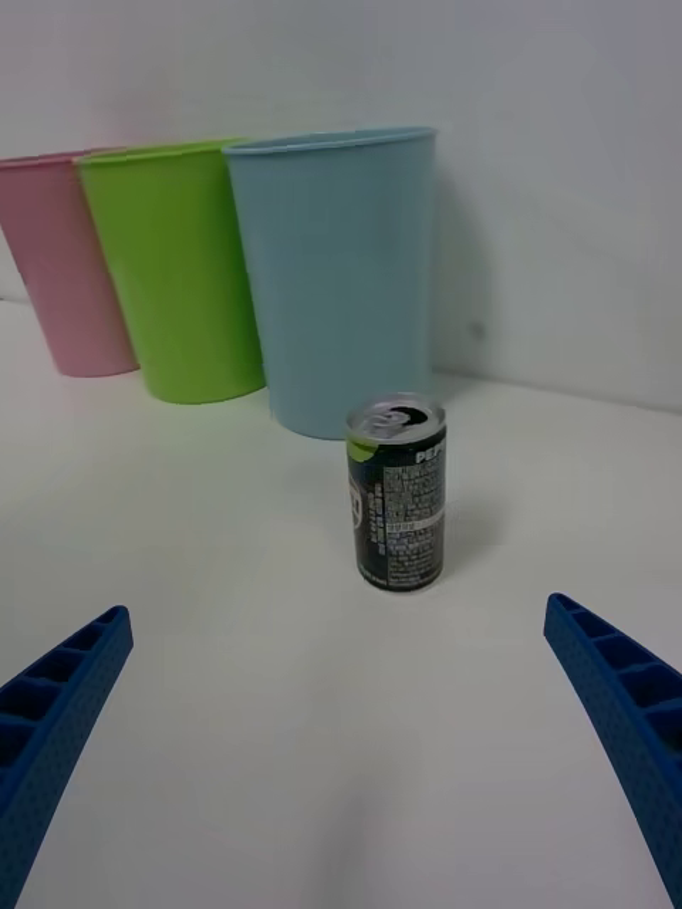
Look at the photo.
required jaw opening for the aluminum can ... 2.0 inches
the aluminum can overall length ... 4.3 inches
